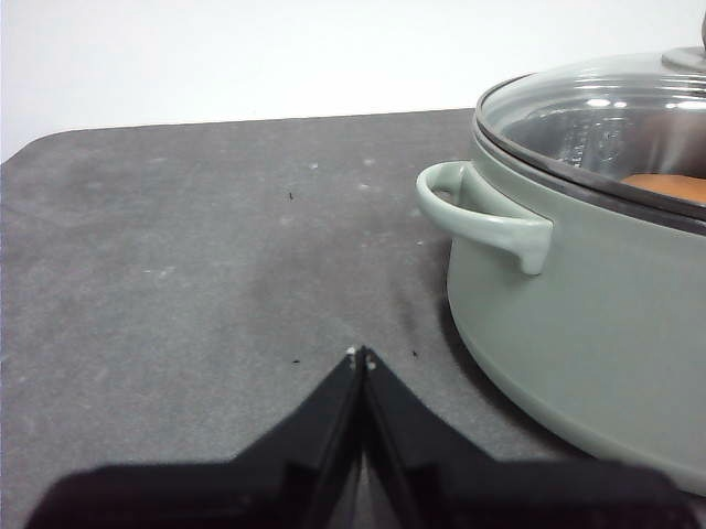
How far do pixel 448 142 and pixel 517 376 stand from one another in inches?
17.56

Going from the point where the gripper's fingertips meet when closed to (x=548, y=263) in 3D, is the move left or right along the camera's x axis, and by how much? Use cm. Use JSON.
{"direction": "right", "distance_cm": 7.5}

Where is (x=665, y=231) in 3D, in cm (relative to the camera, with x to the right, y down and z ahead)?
(10.1, -1.1, 16.7)

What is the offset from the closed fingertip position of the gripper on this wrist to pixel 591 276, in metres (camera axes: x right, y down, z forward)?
(0.087, -0.023, 0.058)

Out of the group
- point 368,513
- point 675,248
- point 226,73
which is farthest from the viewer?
point 226,73

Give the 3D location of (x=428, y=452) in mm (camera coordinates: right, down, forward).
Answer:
(11, 30, 80)

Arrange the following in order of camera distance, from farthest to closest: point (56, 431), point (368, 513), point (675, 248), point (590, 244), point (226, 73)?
1. point (226, 73)
2. point (56, 431)
3. point (368, 513)
4. point (590, 244)
5. point (675, 248)

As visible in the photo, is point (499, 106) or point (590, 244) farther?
point (499, 106)

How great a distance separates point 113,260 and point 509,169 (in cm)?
33.2

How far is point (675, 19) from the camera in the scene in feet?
2.486

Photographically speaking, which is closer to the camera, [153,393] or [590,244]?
[590,244]

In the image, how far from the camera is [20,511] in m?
0.227

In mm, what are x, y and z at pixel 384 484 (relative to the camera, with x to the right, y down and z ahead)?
(4, 40, 92)

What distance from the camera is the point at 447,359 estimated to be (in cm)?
30.4

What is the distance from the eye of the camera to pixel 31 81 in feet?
2.241

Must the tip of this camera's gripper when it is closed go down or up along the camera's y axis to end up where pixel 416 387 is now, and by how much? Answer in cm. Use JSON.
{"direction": "down", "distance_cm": 4.3}

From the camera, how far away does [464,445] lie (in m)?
0.083

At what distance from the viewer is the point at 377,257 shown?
15.96 inches

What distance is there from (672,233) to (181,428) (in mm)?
241

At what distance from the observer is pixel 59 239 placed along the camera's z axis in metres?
0.441

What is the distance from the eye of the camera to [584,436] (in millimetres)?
220

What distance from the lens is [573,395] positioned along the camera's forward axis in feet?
0.710

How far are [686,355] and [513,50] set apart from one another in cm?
68.2

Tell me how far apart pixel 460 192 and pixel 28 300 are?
319mm

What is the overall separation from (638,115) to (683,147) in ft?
0.112

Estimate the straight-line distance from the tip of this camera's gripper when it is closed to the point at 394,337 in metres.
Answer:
0.192

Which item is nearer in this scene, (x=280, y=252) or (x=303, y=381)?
(x=303, y=381)
